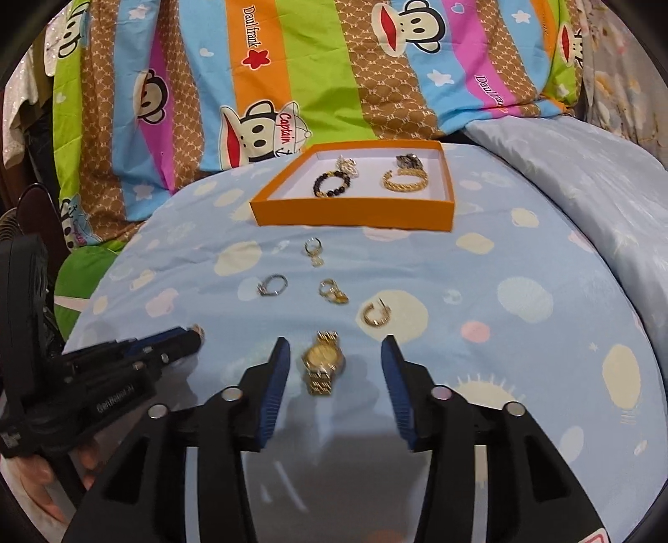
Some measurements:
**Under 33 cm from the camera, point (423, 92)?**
no

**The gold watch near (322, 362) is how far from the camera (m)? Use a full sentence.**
The depth of the gold watch near (322, 362) is 0.141 m.

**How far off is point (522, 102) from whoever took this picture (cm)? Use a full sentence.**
Along the camera's viewing axis, point (522, 102) is 40.5 cm out.

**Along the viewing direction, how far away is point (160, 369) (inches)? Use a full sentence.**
The camera is separated from point (160, 369) by 5.1 in.

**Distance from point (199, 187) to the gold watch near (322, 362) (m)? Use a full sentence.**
A string stretched from the gold watch near (322, 362) to point (199, 187) would measure 0.467 m.

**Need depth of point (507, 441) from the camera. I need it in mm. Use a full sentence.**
From where the picture was taken, point (507, 441) is about 51 mm away.

